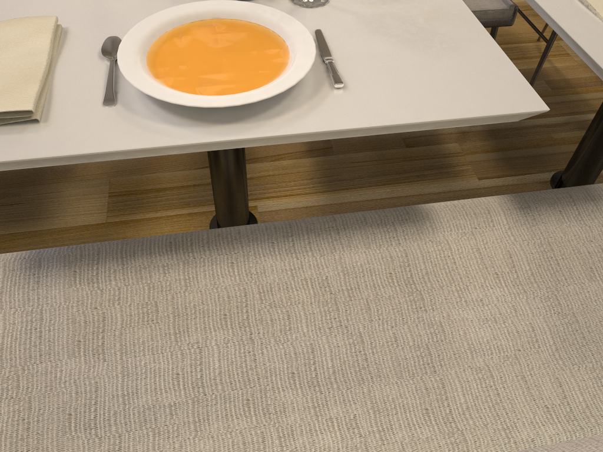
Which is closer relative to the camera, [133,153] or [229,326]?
[133,153]

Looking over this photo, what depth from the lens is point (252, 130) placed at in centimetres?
77

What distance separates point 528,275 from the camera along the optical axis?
3.09ft

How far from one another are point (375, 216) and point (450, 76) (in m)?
0.28

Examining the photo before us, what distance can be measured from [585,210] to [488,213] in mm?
196

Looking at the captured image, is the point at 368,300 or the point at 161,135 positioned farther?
the point at 368,300

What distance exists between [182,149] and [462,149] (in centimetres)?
137

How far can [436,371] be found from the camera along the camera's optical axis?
850 mm

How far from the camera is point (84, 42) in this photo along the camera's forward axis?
35.9 inches

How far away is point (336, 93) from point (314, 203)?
2.91 ft

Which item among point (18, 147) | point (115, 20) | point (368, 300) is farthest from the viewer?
point (115, 20)

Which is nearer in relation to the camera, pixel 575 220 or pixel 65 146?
pixel 65 146

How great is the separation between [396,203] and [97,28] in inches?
42.3

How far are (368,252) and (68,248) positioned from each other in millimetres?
530

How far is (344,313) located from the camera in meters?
0.88

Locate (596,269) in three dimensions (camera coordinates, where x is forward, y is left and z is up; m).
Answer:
(0.96, -0.54, -0.12)

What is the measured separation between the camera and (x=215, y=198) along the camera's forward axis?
1486 mm

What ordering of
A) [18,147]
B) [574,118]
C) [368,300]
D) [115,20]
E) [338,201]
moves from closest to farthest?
[18,147]
[368,300]
[115,20]
[338,201]
[574,118]

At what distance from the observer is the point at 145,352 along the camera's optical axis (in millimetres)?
830

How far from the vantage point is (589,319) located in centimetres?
91

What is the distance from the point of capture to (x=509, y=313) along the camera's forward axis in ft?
2.98

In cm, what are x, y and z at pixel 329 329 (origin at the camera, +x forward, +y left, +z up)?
(87, -5, -21)

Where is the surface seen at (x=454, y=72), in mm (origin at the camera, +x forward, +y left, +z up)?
(887, -260, 225)
